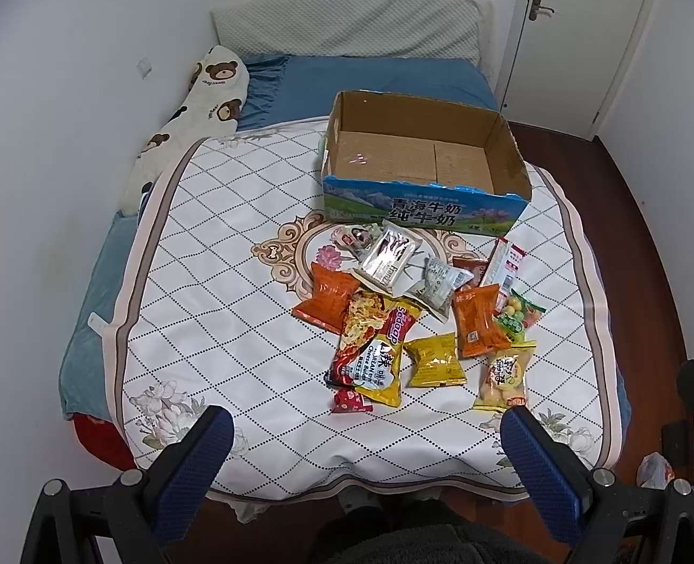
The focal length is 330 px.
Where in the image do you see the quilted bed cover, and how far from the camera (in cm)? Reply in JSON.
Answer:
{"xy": [214, 270], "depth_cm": 43.0}

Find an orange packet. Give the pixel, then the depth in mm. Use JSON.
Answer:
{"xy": [478, 318], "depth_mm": 402}

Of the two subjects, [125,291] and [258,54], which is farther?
[258,54]

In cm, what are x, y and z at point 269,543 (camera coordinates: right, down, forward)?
(-28.0, 84.1, 79.7)

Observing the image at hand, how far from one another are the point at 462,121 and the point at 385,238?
0.288 metres

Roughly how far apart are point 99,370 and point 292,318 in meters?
0.713

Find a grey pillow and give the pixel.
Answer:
(353,25)

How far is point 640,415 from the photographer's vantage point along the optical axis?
2.904ft

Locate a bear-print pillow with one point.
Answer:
(187, 121)

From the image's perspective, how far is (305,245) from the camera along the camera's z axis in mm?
448

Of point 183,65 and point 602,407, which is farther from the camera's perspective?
point 183,65

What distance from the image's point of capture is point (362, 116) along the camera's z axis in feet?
1.731

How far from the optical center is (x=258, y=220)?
1.509 feet

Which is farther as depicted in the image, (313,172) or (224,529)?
(224,529)

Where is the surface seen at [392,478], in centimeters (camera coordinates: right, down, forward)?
(5.1, 23.1, 33.4)

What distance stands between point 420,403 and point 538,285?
24.2 centimetres

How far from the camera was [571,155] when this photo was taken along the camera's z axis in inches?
63.94

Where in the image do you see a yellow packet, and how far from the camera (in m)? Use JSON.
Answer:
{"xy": [435, 361], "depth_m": 0.385}

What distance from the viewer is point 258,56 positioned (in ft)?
4.699

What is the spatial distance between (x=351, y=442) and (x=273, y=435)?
0.316 feet

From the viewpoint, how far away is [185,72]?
1238mm

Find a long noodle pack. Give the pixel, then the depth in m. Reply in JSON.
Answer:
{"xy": [376, 347], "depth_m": 0.392}

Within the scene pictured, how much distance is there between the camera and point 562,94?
1470 millimetres
